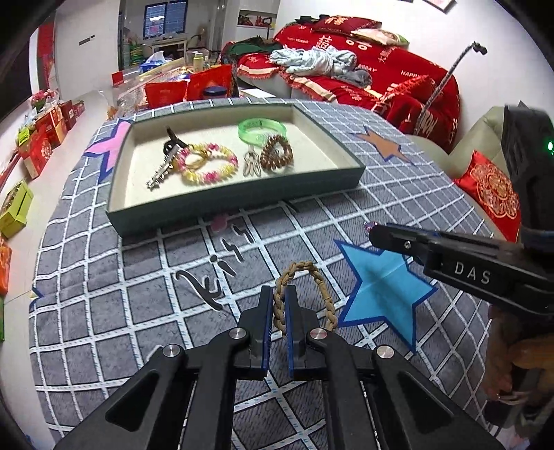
front-most of the point at (311, 255), the point at (407, 203) - The point at (311, 255)
the point at (384, 189) camera range - 28.2 cm
the point at (145, 144) depth beyond the point at (188, 304) - 11.4 cm
distance camera to the point at (422, 245) - 10.5 cm
the point at (233, 360) depth - 6.5 cm
real distance the point at (188, 304) to the point at (384, 189) - 28.8 cm
